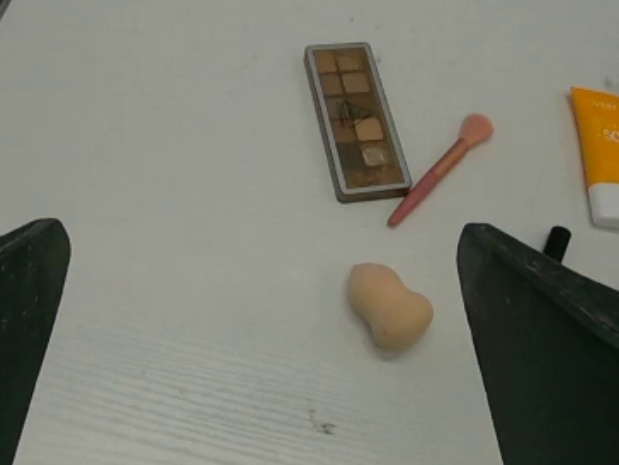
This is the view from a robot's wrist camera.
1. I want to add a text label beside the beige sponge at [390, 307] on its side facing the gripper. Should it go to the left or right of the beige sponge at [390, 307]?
left
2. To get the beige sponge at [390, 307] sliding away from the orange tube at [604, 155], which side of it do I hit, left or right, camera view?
right
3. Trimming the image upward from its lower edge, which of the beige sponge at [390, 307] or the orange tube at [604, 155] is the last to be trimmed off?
the orange tube
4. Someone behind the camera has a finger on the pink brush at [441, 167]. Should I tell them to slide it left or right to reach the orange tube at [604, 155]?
right
